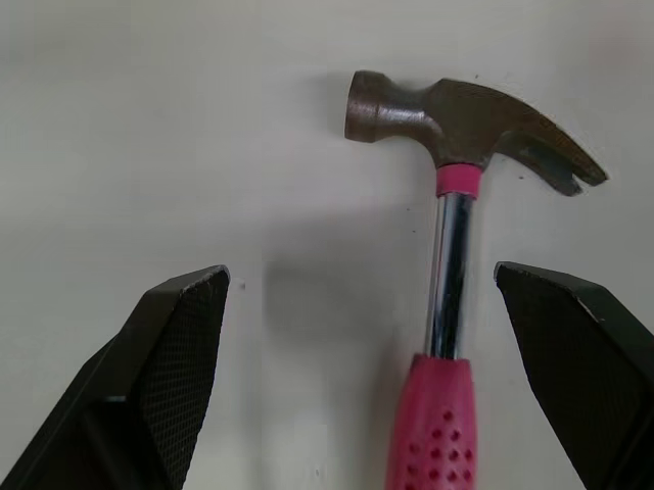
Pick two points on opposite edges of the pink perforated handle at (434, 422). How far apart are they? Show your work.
True size ≈ 2.0 cm
Endpoints: (395, 421), (475, 424)
Size in the image = √((475 − 395)² + (424 − 421)²) = 80 px
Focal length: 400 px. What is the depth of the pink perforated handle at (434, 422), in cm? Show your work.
Distance from the camera = focal length × true size ÷ size in the image = 400 × 2.0 ÷ 80 = 10.0 cm
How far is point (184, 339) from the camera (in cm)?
7.2
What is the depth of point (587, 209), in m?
0.12
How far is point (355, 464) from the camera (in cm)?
10.7
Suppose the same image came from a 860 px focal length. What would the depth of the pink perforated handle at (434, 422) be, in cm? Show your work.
Distance from the camera = focal length × true size ÷ size in the image = 860 × 2.0 ÷ 80 = 21.5 cm
